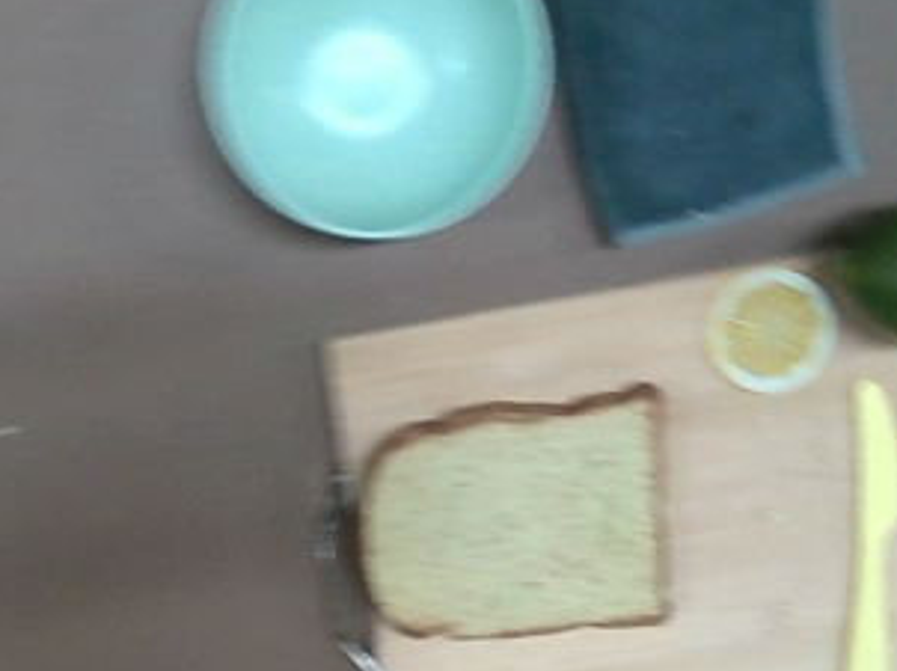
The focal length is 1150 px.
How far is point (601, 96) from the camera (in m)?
0.51
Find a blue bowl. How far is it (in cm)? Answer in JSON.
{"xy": [378, 46], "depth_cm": 49.6}
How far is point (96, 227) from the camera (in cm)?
51.7
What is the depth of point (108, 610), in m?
0.56
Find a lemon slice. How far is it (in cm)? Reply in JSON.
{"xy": [773, 319], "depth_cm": 53.1}
